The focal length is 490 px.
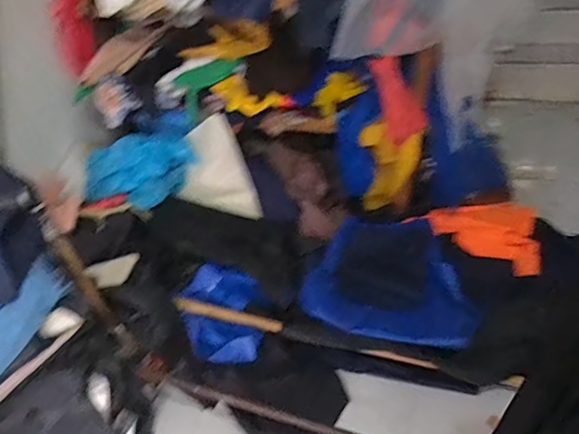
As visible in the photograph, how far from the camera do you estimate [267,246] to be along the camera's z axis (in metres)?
1.955

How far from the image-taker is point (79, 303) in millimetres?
1368

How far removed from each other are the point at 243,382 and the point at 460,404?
0.682 metres

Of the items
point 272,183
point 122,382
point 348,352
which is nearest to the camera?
point 122,382

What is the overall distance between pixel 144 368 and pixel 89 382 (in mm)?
162

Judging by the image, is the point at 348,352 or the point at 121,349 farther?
the point at 348,352

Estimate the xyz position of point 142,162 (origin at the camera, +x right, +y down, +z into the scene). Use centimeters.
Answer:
(-57.5, -21.3, 189.1)

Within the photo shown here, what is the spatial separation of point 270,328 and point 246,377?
18.3 centimetres

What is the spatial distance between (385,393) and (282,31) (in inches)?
51.08

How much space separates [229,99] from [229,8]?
330 millimetres

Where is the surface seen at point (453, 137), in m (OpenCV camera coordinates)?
(0.638, -0.312, 1.965)

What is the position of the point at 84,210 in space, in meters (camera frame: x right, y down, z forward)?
(-0.791, -0.025, 1.851)

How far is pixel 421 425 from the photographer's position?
5.225ft

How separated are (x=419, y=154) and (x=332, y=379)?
0.936m

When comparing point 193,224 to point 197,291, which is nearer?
point 197,291

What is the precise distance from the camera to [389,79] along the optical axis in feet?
5.373

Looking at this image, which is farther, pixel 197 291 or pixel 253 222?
pixel 253 222

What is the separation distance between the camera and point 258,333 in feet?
5.247

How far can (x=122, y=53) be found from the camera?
2206 mm

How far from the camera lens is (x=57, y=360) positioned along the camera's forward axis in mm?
1372

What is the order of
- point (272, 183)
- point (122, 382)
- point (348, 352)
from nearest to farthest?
point (122, 382) → point (348, 352) → point (272, 183)

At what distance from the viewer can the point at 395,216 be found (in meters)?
2.268

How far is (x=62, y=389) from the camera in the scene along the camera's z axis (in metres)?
1.348
